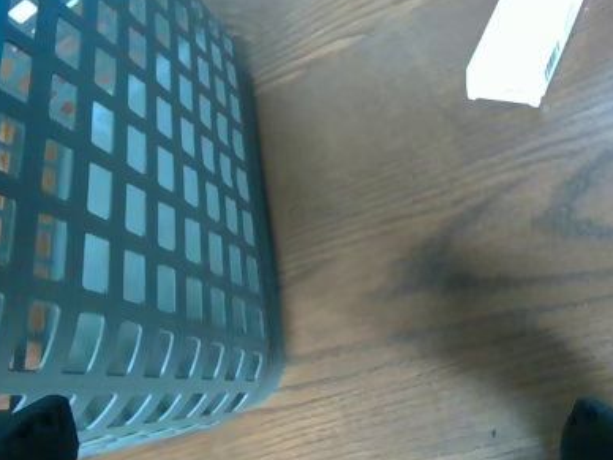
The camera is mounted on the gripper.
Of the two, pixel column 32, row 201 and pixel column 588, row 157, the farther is pixel column 588, row 157.
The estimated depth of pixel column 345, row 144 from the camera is 15.9 inches.
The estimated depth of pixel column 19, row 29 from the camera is 8.2 inches.
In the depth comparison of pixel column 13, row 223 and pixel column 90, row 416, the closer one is pixel column 13, row 223.
